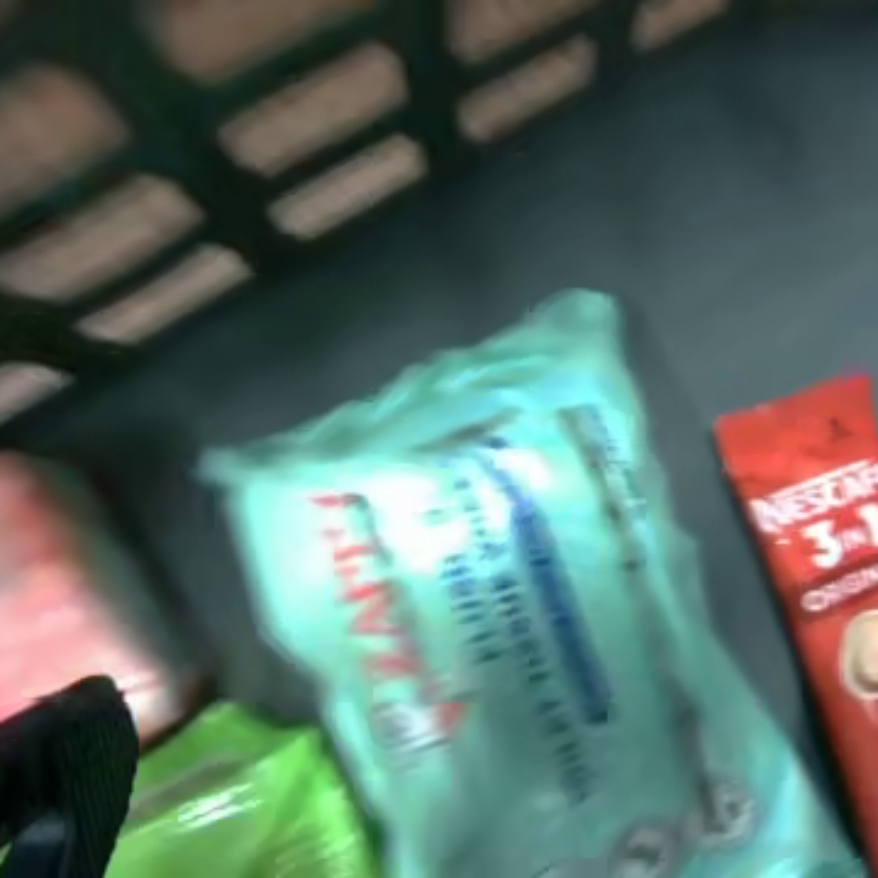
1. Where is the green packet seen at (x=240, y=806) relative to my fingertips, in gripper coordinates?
4.9 centimetres left, 4.4 centimetres down, 2.3 centimetres forward
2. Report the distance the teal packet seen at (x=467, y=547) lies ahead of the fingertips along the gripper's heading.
Roughly 3.7 centimetres
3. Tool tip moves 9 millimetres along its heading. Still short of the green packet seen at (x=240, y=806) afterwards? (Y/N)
Y
